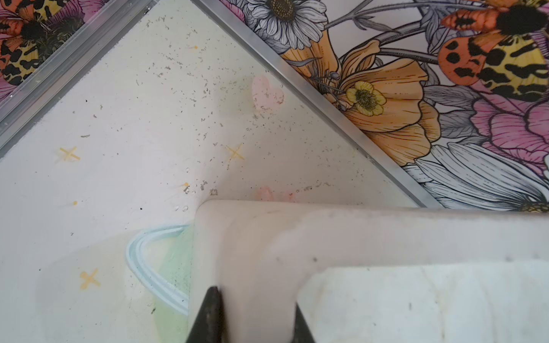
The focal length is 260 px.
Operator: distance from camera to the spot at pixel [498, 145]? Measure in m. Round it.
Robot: About 0.30 m
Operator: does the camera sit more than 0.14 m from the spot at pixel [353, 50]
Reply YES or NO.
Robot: YES
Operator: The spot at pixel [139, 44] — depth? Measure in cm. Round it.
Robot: About 32 cm
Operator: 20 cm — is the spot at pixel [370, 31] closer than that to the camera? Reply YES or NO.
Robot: NO
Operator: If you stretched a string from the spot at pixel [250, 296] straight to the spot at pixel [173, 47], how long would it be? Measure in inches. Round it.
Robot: About 14 in
